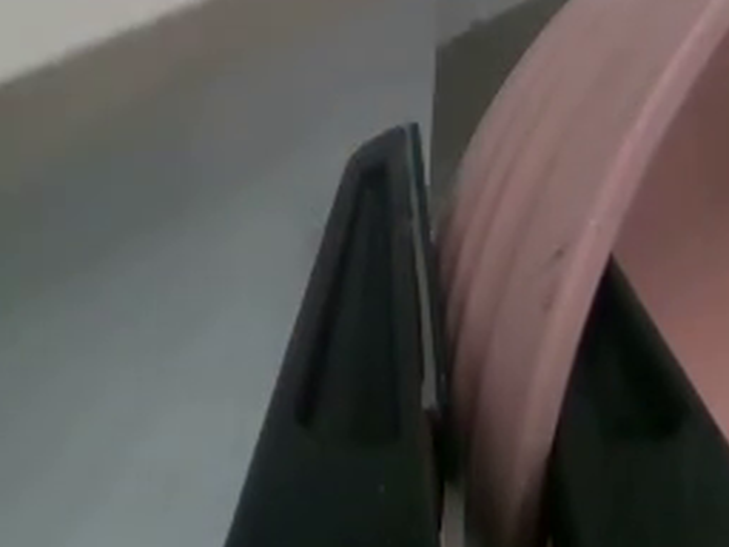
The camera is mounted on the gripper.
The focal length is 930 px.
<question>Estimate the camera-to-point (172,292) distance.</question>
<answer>10.1 in</answer>
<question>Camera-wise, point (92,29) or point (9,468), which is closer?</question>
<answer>point (92,29)</answer>
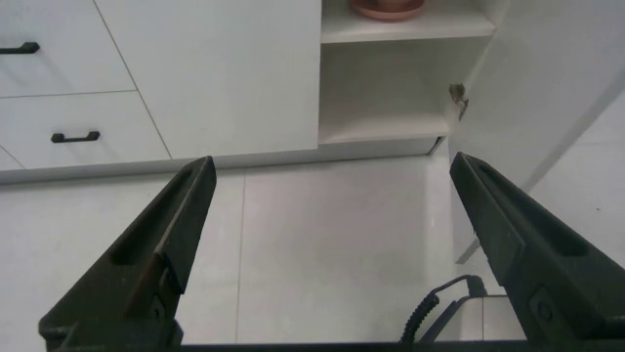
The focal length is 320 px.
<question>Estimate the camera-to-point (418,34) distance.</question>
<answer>26.3 in</answer>
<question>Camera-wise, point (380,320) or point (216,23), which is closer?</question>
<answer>point (216,23)</answer>
